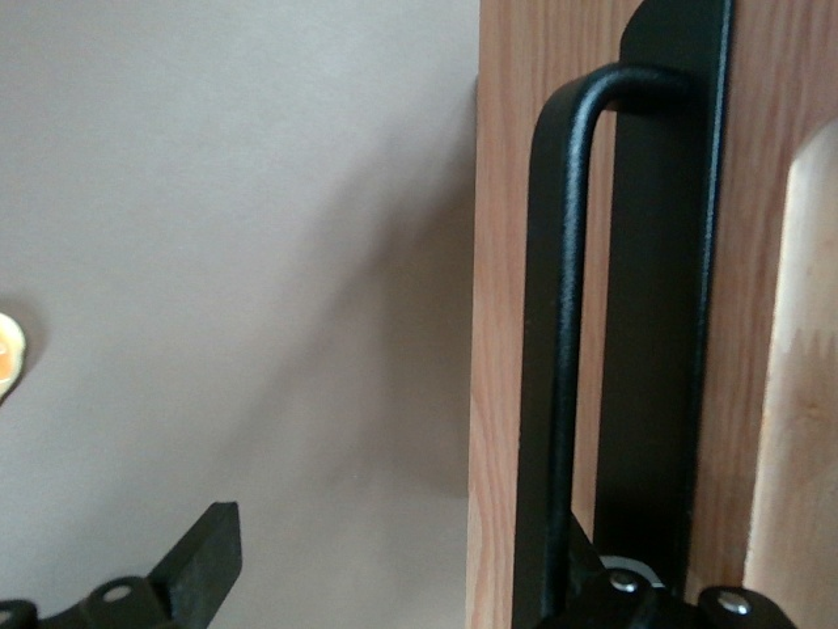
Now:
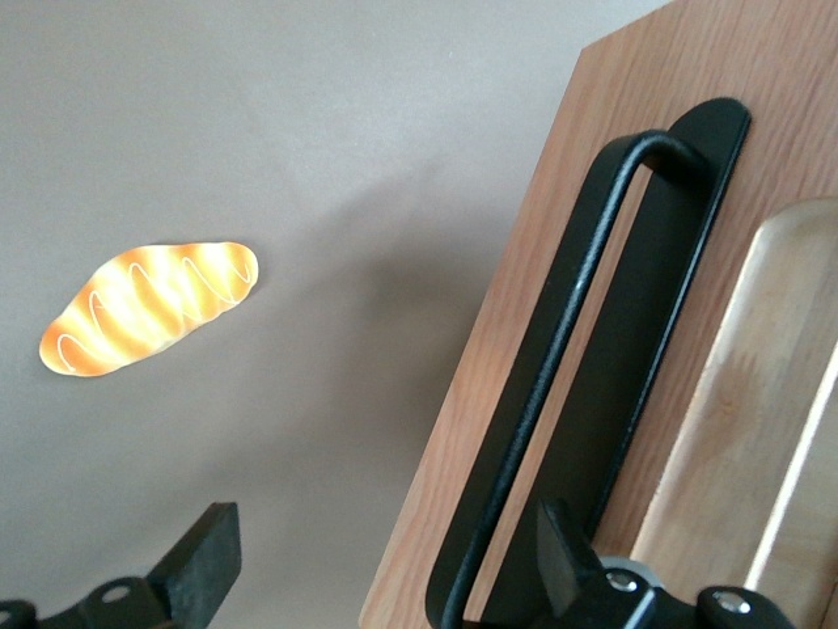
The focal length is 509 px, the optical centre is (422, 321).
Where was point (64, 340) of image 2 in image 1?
out of view
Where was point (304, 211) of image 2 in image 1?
[52, 238]
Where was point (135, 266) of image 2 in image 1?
out of view
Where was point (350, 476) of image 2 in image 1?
[262, 504]
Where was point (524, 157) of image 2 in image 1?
[314, 56]
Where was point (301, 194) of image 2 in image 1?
[38, 218]
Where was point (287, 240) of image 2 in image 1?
[49, 280]
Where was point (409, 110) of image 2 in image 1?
[128, 56]
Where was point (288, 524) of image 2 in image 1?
hidden
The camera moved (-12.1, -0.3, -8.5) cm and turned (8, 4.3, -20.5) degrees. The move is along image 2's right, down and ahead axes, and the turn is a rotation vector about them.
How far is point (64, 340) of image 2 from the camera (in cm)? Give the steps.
In image 1: out of view, so can't triangulate
Estimated depth ≈ 30.3 cm
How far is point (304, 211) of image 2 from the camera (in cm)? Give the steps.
In image 1: (52, 238)
Lens distortion: small
With the camera's turn undone = (52, 238) rotated by (-8, -4.3, 20.5) degrees = (46, 172)
Parallax in x = 46 - 304 = -258 px
Pixels from centre = 46 - 422 = -376 px
Depth = (focal length * move right - pixels from centre * move ahead) / parallax = (509 * (-12.1) - (-376) * (-8.5)) / (-258) = (-6158.9 - 3196) / (-258) = -9354.9 / (-258) = 36.3 cm
